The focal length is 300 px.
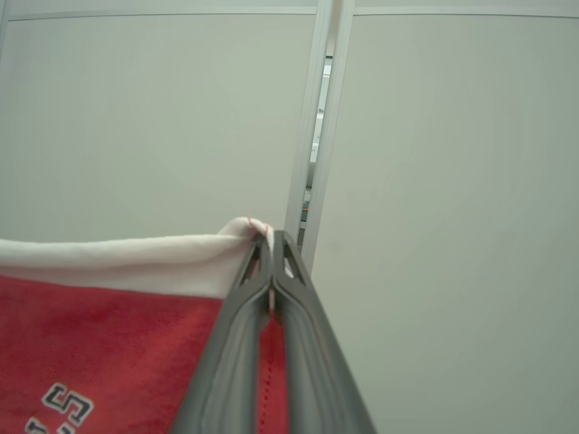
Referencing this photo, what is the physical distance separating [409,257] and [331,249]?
164mm

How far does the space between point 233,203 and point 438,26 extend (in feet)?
1.948

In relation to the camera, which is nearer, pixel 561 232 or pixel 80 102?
pixel 561 232

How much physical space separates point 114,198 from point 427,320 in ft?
2.644

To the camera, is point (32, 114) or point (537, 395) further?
point (32, 114)

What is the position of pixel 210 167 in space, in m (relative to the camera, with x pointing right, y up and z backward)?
(-0.192, 0.122, -0.714)

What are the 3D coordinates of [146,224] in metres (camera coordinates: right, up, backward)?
(-0.369, -0.020, -0.739)

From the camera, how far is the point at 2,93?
2.522 ft

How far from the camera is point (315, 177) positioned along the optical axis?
2.259 ft

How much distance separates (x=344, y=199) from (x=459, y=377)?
0.442m

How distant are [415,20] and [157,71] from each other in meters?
0.611

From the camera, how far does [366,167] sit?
2.221ft

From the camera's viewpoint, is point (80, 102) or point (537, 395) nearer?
point (537, 395)

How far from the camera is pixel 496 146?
64.2 centimetres

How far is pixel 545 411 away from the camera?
62.2 cm

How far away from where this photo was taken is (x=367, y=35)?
67.4 centimetres

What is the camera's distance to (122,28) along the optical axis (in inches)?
28.56

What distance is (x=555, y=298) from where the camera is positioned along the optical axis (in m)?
0.624

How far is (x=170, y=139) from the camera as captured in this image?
0.721 metres

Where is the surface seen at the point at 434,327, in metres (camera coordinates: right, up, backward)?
(0.305, -0.234, -0.655)

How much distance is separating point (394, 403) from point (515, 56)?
2.549ft
